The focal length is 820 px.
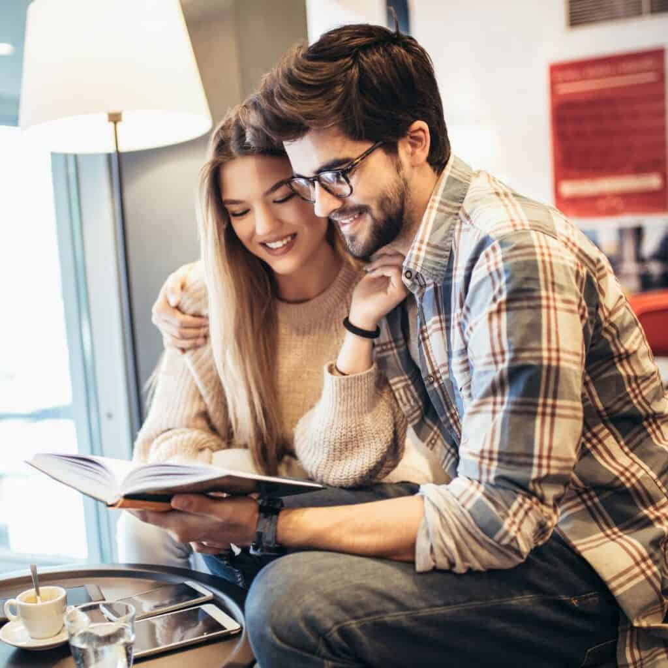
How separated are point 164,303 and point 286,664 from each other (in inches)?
40.3

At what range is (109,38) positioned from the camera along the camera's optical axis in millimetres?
1931

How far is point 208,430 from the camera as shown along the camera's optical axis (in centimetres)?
188

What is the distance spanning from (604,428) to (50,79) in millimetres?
1504

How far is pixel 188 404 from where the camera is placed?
73.0 inches

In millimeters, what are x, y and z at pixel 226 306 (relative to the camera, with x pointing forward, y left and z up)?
(1758, 232, 59)

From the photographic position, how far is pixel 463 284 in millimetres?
1186

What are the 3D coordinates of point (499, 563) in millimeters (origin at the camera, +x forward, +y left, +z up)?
(1095, -221, -306)

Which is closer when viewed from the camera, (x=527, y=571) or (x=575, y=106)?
(x=527, y=571)

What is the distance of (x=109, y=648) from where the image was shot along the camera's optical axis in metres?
0.98

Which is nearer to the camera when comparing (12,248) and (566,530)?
(566,530)

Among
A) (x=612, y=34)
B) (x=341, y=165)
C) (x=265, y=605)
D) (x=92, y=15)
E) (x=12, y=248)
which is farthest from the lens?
(x=612, y=34)

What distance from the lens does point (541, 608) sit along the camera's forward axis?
1132mm

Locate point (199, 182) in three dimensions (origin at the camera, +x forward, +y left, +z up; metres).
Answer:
(1.72, 0.28, 0.32)

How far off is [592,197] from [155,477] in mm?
2769

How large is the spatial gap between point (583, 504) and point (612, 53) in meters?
2.68

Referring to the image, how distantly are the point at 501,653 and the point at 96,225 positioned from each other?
2224mm

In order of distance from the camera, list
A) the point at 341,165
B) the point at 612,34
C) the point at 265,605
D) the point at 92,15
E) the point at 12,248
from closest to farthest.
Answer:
1. the point at 265,605
2. the point at 341,165
3. the point at 92,15
4. the point at 12,248
5. the point at 612,34

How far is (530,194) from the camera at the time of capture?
3.51 m

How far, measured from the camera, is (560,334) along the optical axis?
1.05 meters

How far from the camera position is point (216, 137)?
169 cm

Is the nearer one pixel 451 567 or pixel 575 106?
pixel 451 567

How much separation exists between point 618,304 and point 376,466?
65 centimetres
